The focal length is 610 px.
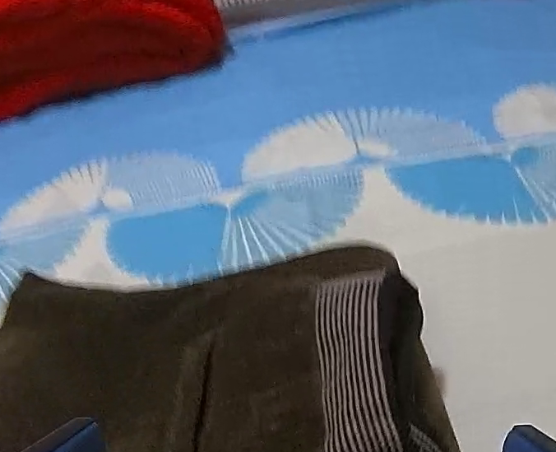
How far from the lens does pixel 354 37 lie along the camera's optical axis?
107.5 centimetres

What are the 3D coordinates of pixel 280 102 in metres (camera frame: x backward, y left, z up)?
(-0.861, -0.002, 0.174)

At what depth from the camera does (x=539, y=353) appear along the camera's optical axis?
39.4 cm

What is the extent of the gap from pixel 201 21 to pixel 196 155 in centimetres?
36.1

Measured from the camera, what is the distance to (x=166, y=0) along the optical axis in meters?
0.962

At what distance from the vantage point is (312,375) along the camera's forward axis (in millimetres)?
305

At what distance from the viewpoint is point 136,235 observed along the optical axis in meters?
0.619

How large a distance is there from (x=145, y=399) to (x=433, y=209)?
34.0cm

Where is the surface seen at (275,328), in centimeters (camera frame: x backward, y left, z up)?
(-34.2, 0.1, -5.7)

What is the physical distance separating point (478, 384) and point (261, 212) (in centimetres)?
30.0

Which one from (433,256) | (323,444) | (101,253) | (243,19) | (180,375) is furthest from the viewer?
(243,19)

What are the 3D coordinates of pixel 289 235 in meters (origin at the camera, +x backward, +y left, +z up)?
(-0.570, -0.011, -0.008)

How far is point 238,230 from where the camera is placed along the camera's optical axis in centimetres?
59.2

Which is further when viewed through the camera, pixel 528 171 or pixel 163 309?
pixel 528 171

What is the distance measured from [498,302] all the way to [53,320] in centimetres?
32.5

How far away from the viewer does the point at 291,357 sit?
0.321m

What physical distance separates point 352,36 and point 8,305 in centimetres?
84.3

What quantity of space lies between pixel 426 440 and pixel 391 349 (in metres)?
0.054

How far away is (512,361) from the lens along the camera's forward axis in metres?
0.393

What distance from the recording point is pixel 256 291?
37.5cm

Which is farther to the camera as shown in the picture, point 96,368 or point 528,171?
point 528,171

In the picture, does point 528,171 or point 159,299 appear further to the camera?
point 528,171

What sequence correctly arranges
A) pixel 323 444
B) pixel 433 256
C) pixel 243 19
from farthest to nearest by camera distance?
1. pixel 243 19
2. pixel 433 256
3. pixel 323 444
